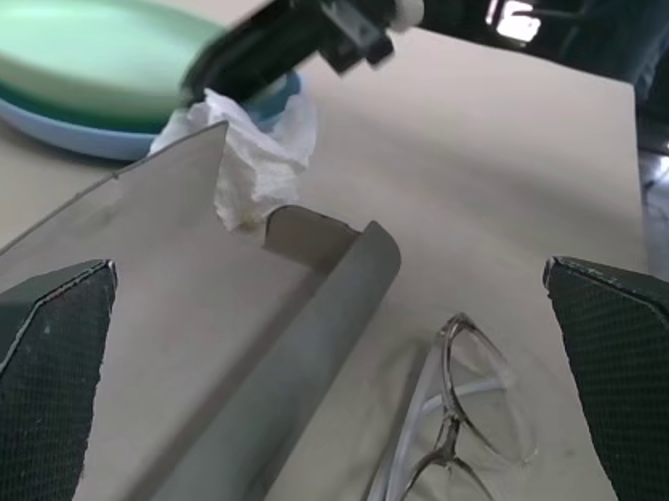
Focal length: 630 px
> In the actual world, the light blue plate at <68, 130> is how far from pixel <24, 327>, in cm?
26.3 cm
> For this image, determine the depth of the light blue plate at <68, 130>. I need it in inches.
Depth: 11.9 in.
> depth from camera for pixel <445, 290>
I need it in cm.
Estimated at 27.8 cm.
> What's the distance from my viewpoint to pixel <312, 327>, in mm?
Roughly 224 mm.
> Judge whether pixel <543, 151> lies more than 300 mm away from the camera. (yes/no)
Yes.
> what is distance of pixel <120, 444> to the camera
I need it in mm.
Somewhere near 181 mm.
